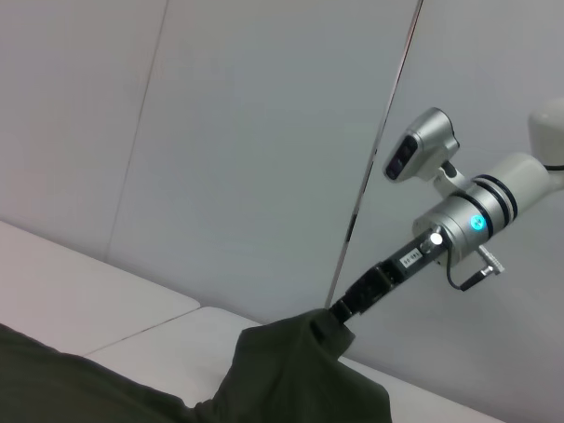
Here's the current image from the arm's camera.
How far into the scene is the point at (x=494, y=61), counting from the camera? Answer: 29.2 in
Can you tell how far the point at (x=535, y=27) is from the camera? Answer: 28.7 in
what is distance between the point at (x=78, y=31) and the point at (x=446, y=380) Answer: 30.3 in
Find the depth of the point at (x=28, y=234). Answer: 37.6 in
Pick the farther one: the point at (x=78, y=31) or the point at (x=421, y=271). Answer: The point at (x=78, y=31)
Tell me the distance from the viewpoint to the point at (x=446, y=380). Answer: 30.5 in
